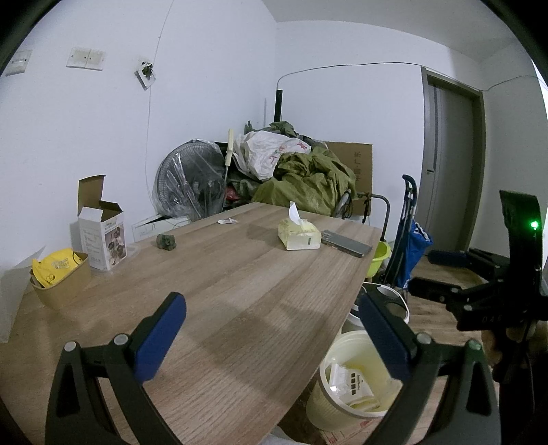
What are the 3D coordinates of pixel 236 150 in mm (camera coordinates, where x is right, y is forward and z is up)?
(-185, 1070, 447)

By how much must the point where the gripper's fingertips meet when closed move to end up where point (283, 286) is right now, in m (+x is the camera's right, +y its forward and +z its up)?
(0.025, 0.271, -0.071)

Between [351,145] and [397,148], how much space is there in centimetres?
48.0

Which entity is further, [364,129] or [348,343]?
[364,129]

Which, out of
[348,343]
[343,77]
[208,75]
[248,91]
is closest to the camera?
[348,343]

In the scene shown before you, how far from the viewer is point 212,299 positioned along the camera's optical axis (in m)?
0.353

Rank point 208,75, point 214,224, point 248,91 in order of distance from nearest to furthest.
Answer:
point 214,224 → point 208,75 → point 248,91

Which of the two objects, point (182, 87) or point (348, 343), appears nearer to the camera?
point (348, 343)

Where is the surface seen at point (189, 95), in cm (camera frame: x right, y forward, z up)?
(-42.5, 87.1, 72.0)

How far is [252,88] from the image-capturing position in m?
1.489

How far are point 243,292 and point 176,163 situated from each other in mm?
709

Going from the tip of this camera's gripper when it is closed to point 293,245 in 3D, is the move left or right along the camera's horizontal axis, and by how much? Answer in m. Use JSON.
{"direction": "right", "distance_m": 0.059}

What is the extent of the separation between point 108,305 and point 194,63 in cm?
118.1

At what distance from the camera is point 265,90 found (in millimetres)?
1738

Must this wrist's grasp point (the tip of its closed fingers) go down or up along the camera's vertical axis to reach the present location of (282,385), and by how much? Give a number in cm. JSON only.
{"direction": "down", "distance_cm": 14.8}

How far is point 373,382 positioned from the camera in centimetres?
39.0

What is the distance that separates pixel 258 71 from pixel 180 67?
41.46 inches

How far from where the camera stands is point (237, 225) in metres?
0.714

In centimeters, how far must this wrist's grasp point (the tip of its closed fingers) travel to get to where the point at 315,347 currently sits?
19.4

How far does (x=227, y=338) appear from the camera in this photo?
0.273 meters

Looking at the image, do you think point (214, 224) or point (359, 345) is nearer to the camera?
point (359, 345)

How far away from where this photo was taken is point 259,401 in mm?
180

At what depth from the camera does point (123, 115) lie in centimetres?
56.9

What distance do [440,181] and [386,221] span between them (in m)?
1.260

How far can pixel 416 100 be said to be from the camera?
4.669ft

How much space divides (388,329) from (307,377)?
20.1cm

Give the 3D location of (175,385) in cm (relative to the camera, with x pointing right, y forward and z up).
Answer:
(-11.5, 18.3, -18.4)
